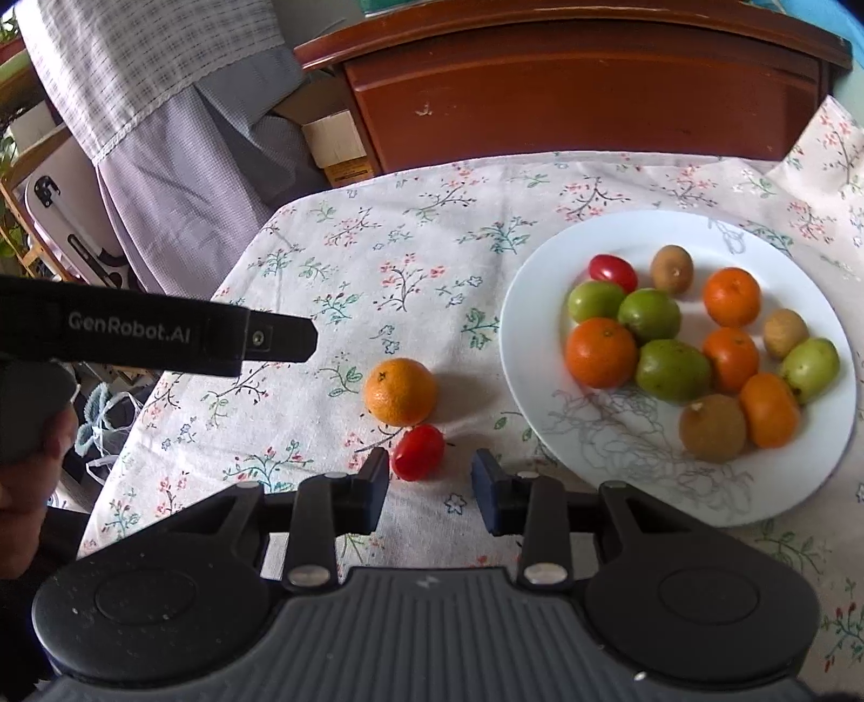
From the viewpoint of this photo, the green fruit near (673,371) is 144mm away.
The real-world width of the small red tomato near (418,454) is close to 26mm.
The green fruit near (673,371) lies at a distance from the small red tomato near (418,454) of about 114mm.
